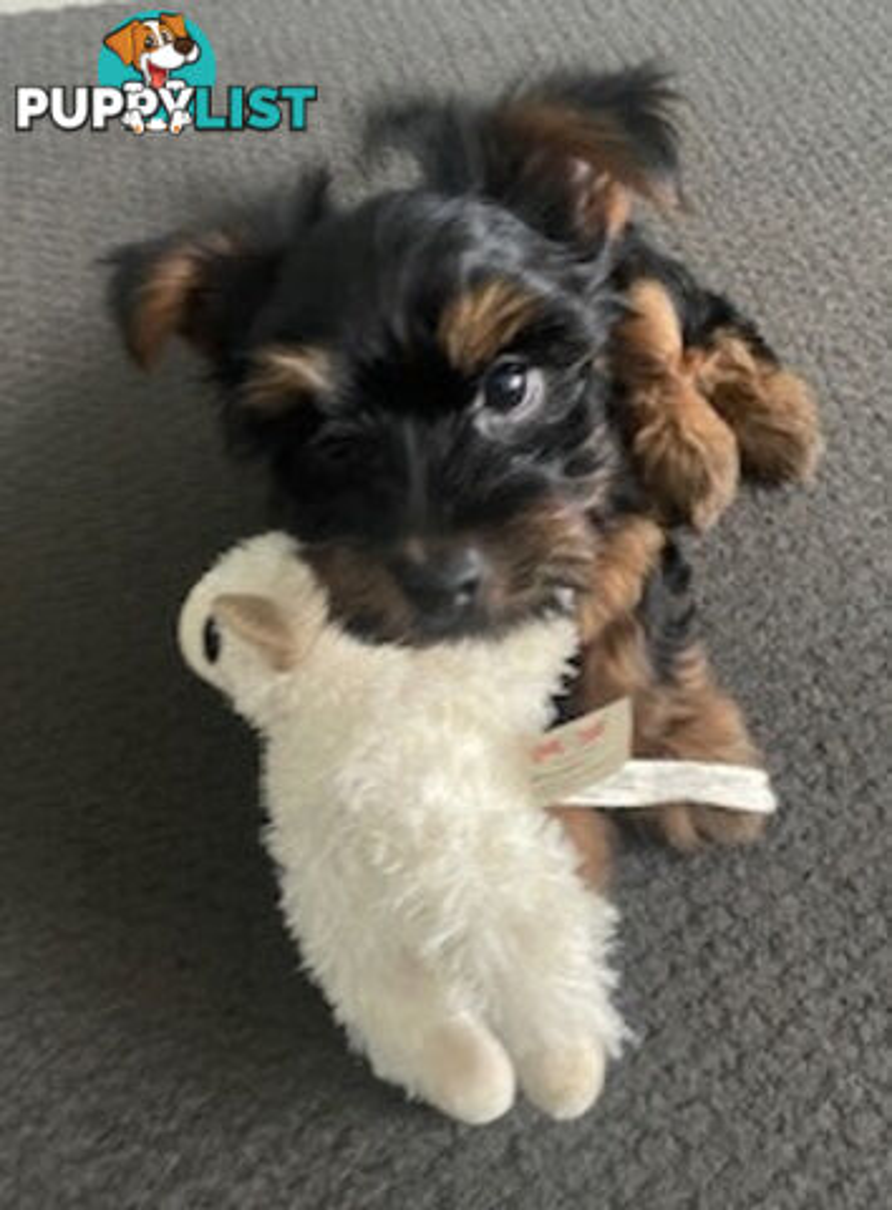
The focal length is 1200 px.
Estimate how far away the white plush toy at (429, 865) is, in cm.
26.1
